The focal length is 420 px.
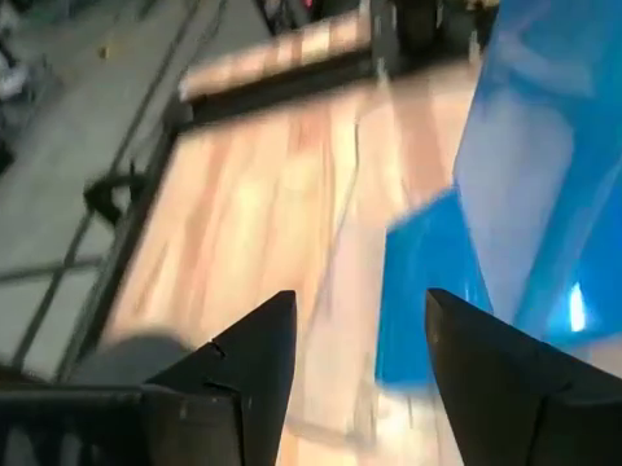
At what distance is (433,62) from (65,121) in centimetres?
335.5

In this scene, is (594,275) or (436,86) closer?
(594,275)

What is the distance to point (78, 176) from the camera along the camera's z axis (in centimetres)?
255.1

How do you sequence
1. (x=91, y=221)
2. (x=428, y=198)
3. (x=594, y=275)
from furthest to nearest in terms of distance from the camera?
(x=91, y=221) → (x=428, y=198) → (x=594, y=275)

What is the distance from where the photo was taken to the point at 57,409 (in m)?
0.035

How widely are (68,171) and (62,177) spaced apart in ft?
0.196

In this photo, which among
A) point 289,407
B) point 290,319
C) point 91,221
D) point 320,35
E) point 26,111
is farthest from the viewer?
point 26,111

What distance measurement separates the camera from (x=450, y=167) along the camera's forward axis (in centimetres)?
40.4

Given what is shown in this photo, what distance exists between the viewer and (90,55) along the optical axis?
12.568ft

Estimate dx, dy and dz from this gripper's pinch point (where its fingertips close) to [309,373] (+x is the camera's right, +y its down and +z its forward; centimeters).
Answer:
(-1.5, 9.0, 21.8)

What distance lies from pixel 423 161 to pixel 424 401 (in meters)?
0.238

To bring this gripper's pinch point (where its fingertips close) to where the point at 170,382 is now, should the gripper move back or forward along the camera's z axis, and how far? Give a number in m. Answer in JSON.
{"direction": "back", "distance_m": 0.047}

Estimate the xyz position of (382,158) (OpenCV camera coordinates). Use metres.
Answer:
(0.077, -0.079, 0.447)

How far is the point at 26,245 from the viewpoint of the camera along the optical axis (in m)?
2.290

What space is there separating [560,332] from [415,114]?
336 millimetres

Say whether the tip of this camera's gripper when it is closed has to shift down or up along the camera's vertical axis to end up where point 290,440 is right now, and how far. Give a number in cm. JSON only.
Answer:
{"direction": "down", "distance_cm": 13.0}

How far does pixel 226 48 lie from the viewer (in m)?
2.806

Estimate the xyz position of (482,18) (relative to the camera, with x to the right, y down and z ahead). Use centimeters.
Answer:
(20.6, -25.8, 49.5)

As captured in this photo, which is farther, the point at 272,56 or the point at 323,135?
the point at 272,56

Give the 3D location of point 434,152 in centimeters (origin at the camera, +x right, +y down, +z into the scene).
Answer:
(12.6, -8.3, 42.4)

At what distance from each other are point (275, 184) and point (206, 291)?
14.6cm

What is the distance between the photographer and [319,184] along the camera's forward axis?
45.8 centimetres

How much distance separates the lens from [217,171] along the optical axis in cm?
54.4

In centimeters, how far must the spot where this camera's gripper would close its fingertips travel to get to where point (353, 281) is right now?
25.8

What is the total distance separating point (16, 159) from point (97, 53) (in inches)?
51.53

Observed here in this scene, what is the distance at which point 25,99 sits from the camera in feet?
11.302
